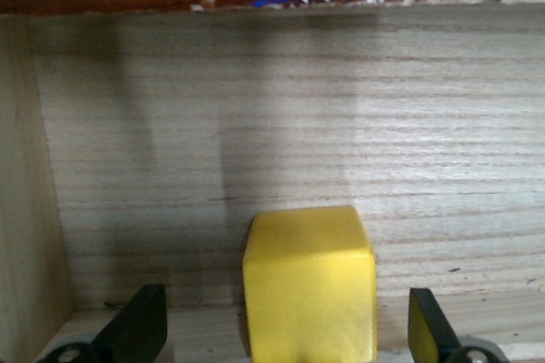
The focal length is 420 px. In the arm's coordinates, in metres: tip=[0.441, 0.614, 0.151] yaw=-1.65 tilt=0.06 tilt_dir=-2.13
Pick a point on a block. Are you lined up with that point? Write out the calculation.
Block: pixel (311, 290)
Where the gripper would land: (291, 298)
Error right in the image ≈ 0.007 m
Error up in the image ≈ 0.009 m
Image right, in the arm's axes = (cos(yaw), sin(yaw)) = (cos(-1.65), sin(-1.65)) = (-0.079, -0.997)
Image up, in the arm's axes = (-sin(yaw), cos(yaw)) = (0.997, -0.079)
Move = error right * image right + error up * image up = 0.007 * (-0.079, -0.997) + 0.009 * (0.997, -0.079) = (0.008, -0.008) m
Goal = tip + move = (0.441, 0.614) + (0.008, -0.008) = (0.449, 0.606) m
Length of the move = sqrt(0.008^2 + (-0.008)^2) = 0.011 m
Lined up (within 0.02 m)? 0.011 < 0.02, so yes
